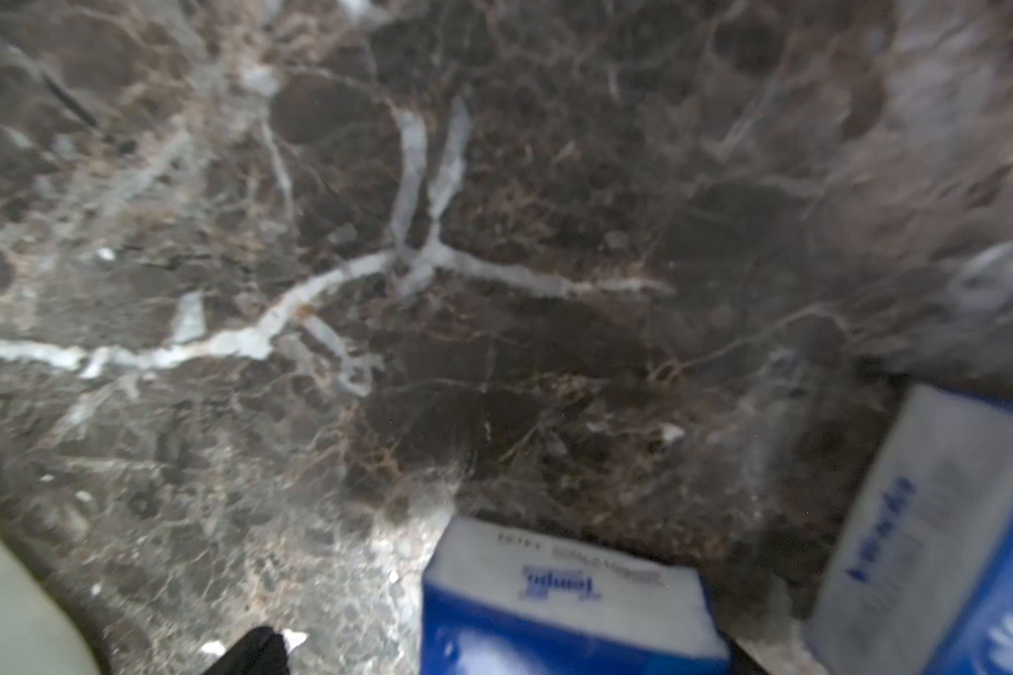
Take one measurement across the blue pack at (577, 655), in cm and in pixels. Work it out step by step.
Real size ≈ 5.2 cm
Opposite edges: (421, 647), (730, 664)
Size in the image = √((730 - 421)² + (664 - 647)²) = 309 px
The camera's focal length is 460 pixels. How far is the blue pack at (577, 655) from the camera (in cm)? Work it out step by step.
Depth = focal length · real size / size in the image = 460 · 5.2 / 309 = 7.7 cm
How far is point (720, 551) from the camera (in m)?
0.095
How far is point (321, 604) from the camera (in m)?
0.121
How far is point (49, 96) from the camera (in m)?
0.100
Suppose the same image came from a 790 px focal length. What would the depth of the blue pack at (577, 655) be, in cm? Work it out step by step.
Depth = focal length · real size / size in the image = 790 · 5.2 / 309 = 13.3 cm
